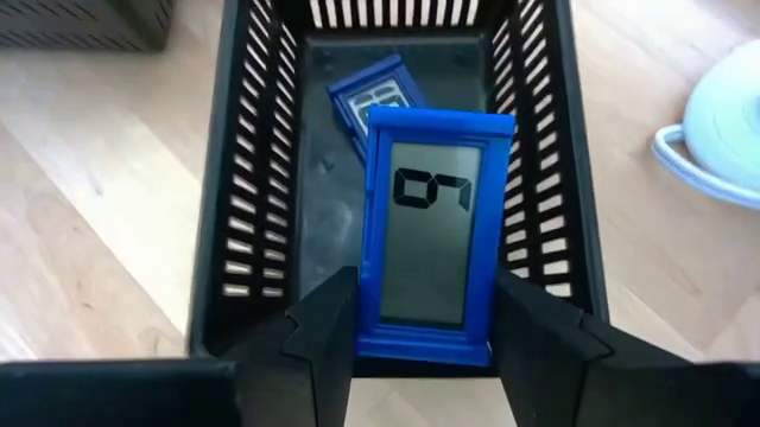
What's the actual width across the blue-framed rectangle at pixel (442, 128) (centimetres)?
Approximately 3.2cm.

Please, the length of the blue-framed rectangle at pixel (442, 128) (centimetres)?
Approximately 5.9cm.

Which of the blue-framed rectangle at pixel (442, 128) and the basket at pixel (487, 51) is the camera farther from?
The basket.

